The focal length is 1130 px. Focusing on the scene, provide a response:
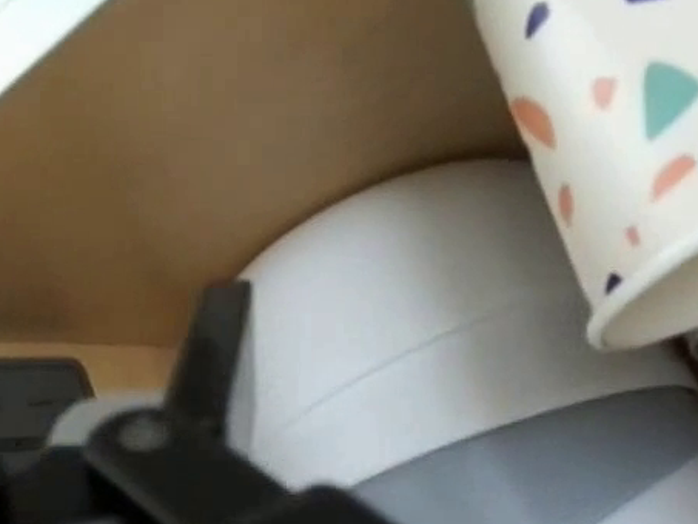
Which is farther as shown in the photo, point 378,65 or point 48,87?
point 378,65

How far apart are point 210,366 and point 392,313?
0.840 ft

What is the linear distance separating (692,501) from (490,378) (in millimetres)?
75

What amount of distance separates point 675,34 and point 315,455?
224mm

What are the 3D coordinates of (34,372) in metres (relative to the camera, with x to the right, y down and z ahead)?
(-0.110, 0.038, 0.399)

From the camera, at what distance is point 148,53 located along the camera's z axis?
288mm

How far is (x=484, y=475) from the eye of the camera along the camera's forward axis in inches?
14.26

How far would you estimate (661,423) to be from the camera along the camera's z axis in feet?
1.23

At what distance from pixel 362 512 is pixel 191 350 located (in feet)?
0.15

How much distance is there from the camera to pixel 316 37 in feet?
1.03

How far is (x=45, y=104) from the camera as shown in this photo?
0.947ft

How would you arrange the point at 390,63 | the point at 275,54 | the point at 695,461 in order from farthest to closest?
the point at 695,461
the point at 390,63
the point at 275,54

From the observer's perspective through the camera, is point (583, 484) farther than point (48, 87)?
Yes

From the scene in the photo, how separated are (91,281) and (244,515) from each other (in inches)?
11.96

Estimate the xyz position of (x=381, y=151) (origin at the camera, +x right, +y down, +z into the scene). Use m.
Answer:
(0.011, -0.039, 0.398)

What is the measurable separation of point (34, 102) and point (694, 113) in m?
0.17

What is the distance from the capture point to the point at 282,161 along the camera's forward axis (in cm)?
37.2

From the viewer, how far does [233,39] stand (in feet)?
0.98

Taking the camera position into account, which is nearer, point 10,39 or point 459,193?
point 10,39

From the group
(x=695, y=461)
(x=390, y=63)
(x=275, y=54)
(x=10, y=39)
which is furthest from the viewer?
(x=695, y=461)

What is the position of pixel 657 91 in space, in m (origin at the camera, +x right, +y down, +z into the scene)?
(0.055, -0.031, 0.201)

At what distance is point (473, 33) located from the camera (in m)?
0.35

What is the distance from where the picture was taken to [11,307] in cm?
37.9
